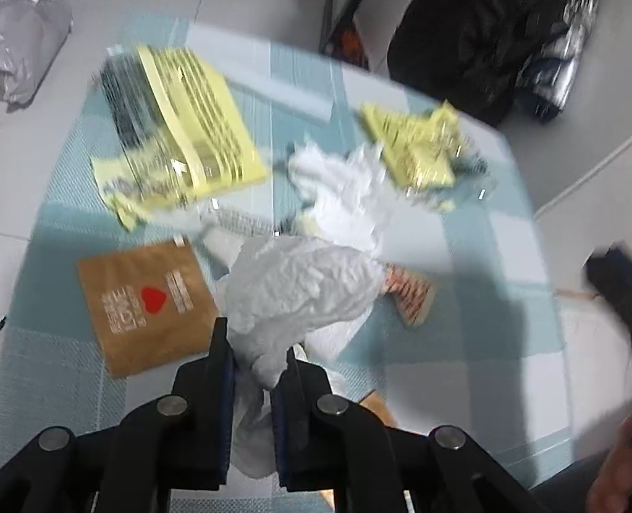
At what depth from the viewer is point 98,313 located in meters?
0.153

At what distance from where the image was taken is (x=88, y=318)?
15.2cm

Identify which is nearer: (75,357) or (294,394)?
(294,394)

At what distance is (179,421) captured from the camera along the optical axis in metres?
0.070

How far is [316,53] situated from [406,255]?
988 mm

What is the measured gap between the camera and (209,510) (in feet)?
0.468

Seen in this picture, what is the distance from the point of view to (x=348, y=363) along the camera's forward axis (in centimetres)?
20.6

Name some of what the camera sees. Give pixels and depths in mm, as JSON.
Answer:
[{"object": "checked table", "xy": [465, 343], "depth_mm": 252}, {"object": "crumpled white plastic bag", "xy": [298, 297], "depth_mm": 104}, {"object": "brown love-heart pouch", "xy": [147, 306], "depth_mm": 165}]

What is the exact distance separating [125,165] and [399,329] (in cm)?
19.0

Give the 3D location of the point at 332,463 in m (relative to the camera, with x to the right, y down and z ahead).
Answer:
(0.005, 0.042, 0.069)

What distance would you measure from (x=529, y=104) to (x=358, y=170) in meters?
0.384

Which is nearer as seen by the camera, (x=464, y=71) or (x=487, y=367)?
(x=487, y=367)

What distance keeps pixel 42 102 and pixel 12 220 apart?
0.289m

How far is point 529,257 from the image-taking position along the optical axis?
1.083 feet

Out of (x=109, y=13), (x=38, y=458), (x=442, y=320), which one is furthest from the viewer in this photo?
(x=109, y=13)

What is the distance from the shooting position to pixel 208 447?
0.220 ft

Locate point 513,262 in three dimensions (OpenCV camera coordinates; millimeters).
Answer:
(182, 7, 315)

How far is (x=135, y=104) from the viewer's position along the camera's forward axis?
0.197 metres
